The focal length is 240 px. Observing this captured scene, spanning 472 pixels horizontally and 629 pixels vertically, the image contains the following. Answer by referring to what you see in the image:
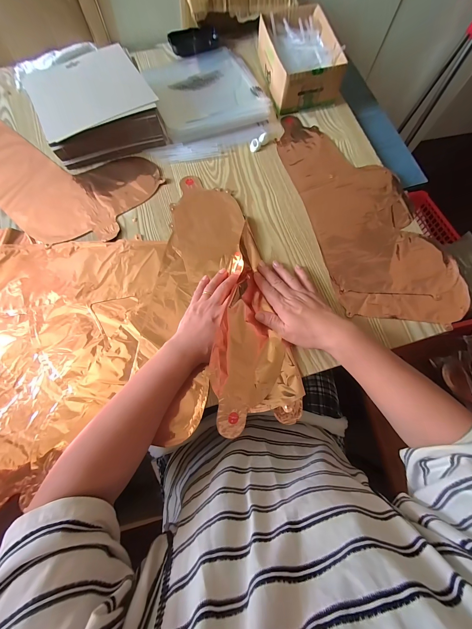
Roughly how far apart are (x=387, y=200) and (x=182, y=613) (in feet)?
1.976

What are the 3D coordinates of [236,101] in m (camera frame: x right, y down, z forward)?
(0.002, -0.458, 0.515)

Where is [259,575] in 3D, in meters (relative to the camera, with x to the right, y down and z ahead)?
(0.017, 0.195, 0.179)

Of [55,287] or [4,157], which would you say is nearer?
[55,287]

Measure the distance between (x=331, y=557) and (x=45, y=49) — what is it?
99.8 cm

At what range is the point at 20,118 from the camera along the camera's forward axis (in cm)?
51.2

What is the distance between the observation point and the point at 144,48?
58.3 centimetres

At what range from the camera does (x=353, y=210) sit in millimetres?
442

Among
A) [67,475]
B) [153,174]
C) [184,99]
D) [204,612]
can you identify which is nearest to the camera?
[204,612]

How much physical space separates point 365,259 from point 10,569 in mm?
546

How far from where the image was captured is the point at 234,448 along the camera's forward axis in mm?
345

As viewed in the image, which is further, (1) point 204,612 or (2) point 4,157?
(2) point 4,157

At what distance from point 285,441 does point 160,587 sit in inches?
9.07

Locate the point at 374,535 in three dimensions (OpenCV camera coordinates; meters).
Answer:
(0.117, 0.188, 0.204)

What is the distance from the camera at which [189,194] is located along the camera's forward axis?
45.5cm

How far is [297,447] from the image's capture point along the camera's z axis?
1.219 feet

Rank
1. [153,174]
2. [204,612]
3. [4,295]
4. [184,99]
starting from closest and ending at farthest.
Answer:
[204,612] → [4,295] → [153,174] → [184,99]

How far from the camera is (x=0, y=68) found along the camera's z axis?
541 mm

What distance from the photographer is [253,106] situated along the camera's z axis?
0.508 metres

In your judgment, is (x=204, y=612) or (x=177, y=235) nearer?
(x=204, y=612)

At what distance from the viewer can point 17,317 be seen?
1.263 feet

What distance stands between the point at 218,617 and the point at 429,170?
2.736 m

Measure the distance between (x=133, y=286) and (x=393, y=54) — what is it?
4.078 ft
